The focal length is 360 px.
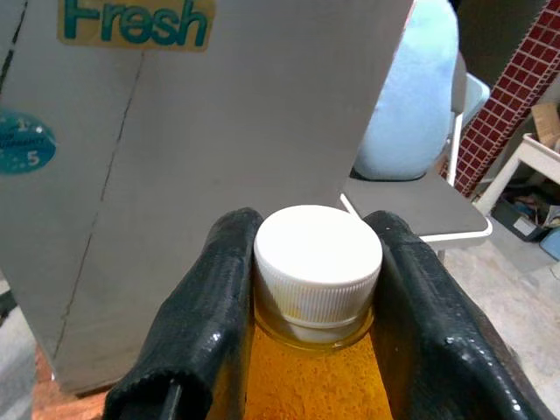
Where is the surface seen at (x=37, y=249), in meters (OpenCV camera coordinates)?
(-0.264, 0.048, 0.382)

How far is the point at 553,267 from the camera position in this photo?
1.50 meters

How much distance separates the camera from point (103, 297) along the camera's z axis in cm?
47.6

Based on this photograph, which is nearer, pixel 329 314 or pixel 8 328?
pixel 329 314

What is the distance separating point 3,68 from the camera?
26.2 centimetres

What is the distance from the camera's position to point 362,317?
0.08 m

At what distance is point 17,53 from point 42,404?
0.64m

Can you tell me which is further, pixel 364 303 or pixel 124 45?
pixel 124 45

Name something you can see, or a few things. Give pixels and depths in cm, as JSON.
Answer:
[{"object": "white cap", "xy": [317, 248], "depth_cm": 7.5}, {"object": "pale blue cushion", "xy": [412, 113], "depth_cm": 90.0}]

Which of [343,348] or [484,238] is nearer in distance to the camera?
[343,348]

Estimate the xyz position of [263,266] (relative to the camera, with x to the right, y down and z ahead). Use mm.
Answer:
(-3, 12, 72)

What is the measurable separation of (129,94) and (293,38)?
16.7 centimetres

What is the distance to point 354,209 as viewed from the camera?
2.818ft

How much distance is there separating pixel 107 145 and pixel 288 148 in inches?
8.29

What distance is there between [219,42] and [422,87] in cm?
72.5

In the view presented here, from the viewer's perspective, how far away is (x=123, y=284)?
1.564 ft

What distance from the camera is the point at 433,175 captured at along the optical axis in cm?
104.0

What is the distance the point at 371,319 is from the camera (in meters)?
0.08
